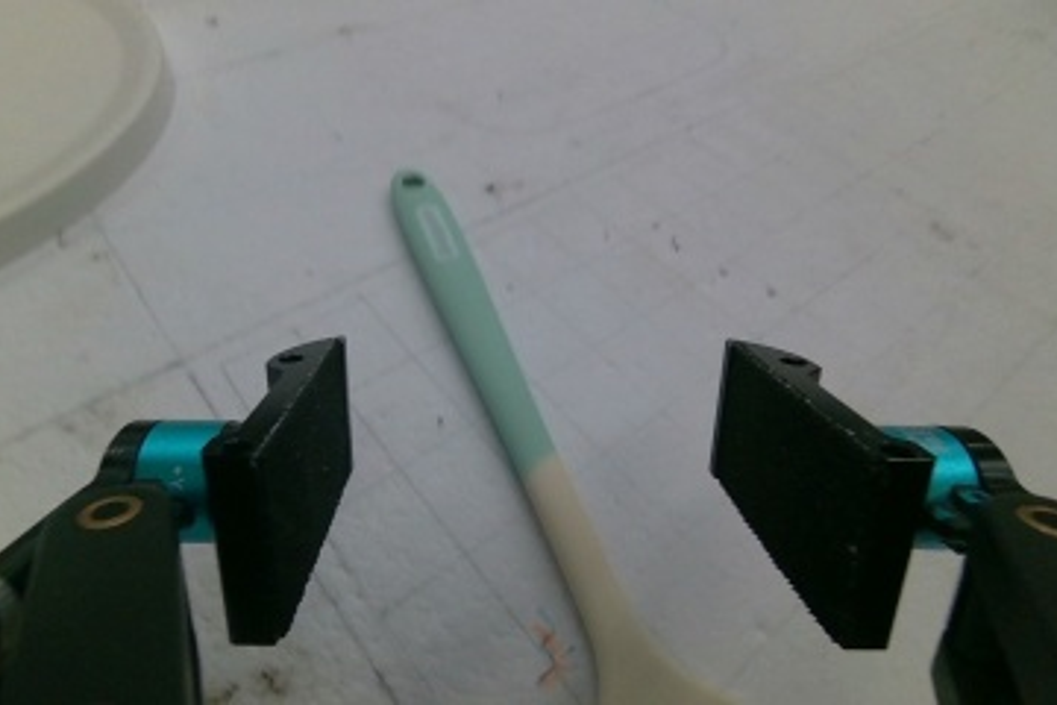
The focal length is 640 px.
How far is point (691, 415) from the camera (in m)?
0.153
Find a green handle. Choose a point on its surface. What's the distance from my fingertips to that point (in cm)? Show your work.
Where the fingertips would meet: pixel (531, 388), depth ≈ 11.2 cm
Green handle: pixel (438, 251), depth ≈ 17.4 cm
Forward = object depth − fingertip depth = 17.4 − 11.2 = 6.2 cm
Right of the fingertips ≈ -1.9 cm
Down from the fingertips ≈ -3.4 cm
Total distance = √(forward² + right² + down²) = √(6.2² + (-1.9)² + (-3.4)²) = 7.3 cm
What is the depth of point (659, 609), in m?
0.123
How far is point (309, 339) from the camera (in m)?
0.159
